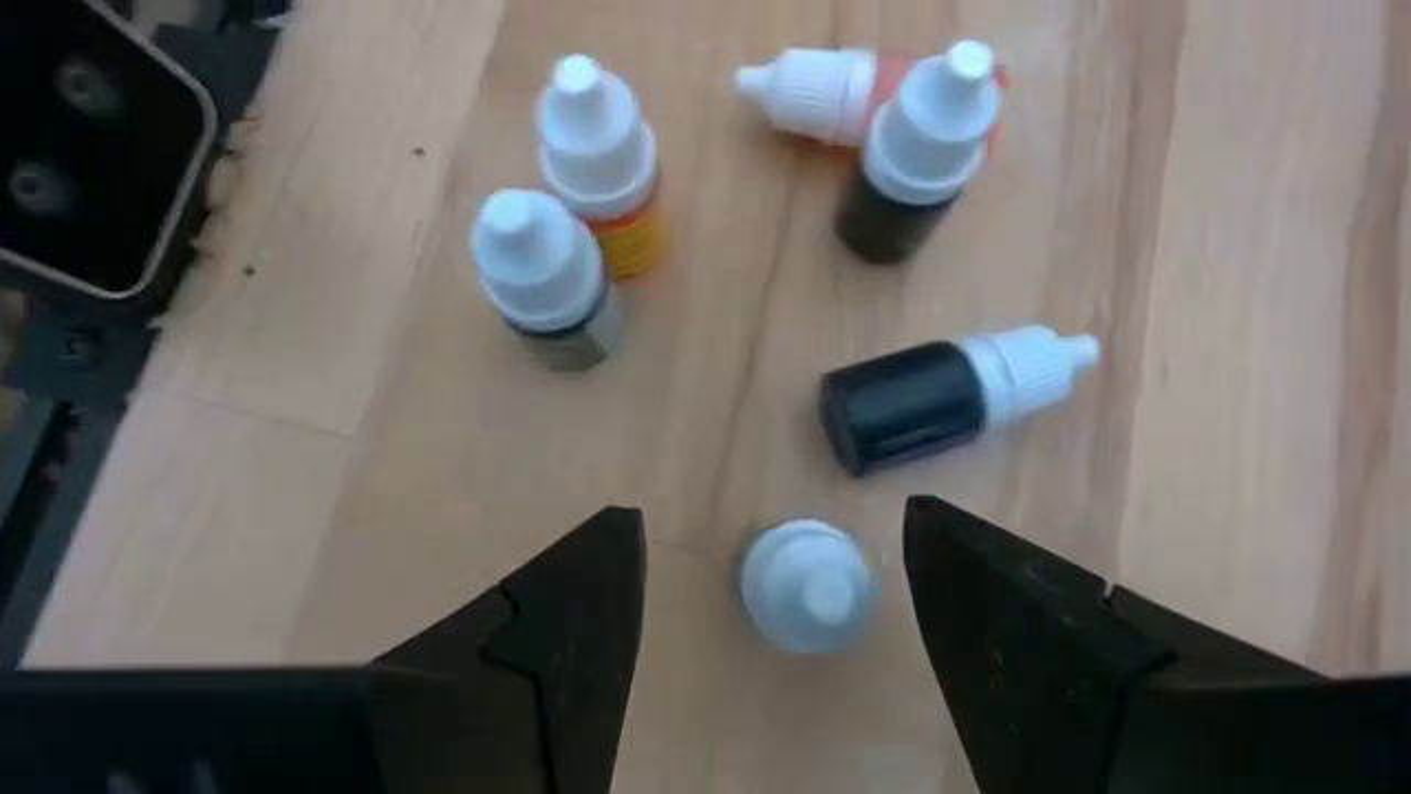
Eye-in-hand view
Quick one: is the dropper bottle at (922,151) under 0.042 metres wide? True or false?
True
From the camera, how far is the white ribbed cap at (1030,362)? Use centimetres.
12.0 centimetres
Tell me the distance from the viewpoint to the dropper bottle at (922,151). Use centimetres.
10.5 centimetres
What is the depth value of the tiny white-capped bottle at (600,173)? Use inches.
4.1 inches
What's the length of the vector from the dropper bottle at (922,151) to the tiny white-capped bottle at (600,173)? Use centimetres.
4.7 centimetres
